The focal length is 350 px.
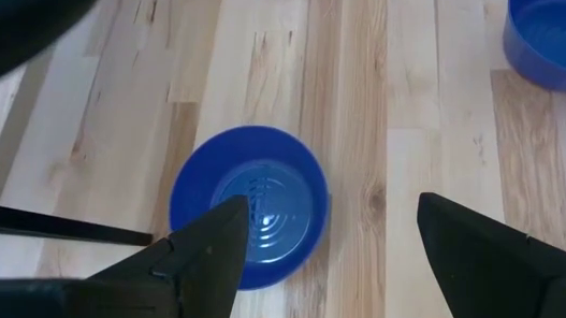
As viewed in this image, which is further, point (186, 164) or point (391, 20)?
point (391, 20)

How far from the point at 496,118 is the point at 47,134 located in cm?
43.7

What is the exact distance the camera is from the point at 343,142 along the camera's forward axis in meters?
0.304

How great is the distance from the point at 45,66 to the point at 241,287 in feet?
1.155

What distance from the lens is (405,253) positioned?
0.263 meters

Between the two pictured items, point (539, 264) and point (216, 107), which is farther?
point (216, 107)

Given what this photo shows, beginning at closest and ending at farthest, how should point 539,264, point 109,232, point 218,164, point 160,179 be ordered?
point 539,264 < point 109,232 < point 218,164 < point 160,179

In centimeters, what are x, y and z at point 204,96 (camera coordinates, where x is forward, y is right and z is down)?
(35.0, -7.7, -6.3)

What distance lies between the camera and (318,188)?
27.3 centimetres

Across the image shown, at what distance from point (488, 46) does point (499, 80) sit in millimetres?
36

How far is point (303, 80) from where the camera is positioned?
33.2 centimetres

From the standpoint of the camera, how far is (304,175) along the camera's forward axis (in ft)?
0.947

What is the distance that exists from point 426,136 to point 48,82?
0.405 metres

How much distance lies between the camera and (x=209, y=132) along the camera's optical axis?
1.099 feet

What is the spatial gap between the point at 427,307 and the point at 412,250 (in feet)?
0.134

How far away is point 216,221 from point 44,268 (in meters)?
0.324

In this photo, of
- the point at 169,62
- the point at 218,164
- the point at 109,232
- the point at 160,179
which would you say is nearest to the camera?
the point at 109,232

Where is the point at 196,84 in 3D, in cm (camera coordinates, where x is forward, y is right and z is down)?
(35.6, -8.7, -7.6)

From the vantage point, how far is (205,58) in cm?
36.4

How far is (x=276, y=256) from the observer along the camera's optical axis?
280 millimetres

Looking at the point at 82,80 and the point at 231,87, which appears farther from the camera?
the point at 82,80

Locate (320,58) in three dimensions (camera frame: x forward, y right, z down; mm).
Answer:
(336, 37, -98)

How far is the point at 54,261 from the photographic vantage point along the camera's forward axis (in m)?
0.326
